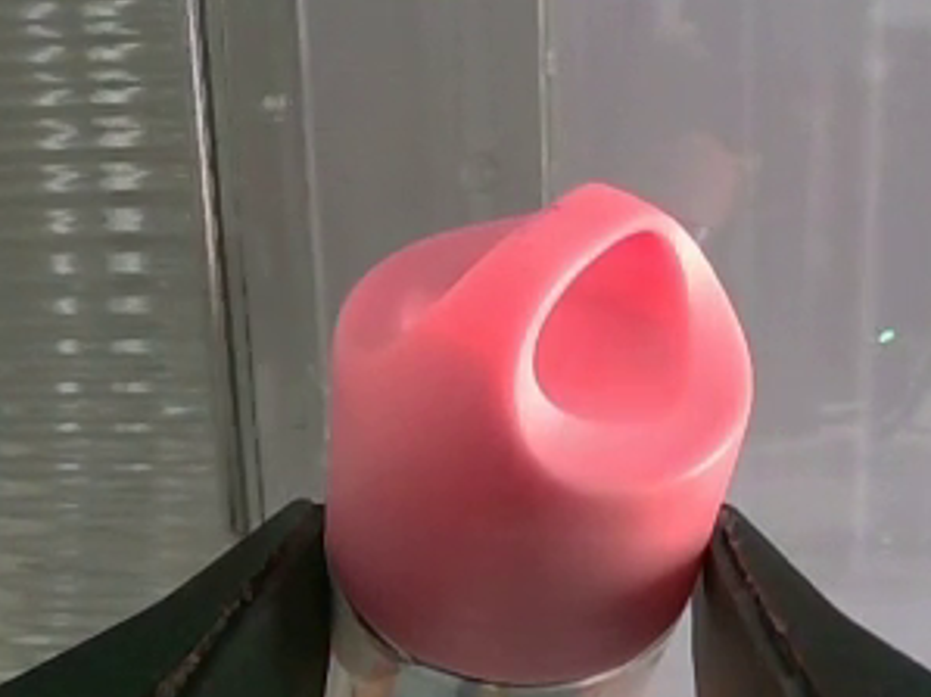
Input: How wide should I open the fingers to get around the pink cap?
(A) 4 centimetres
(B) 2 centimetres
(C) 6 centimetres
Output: A
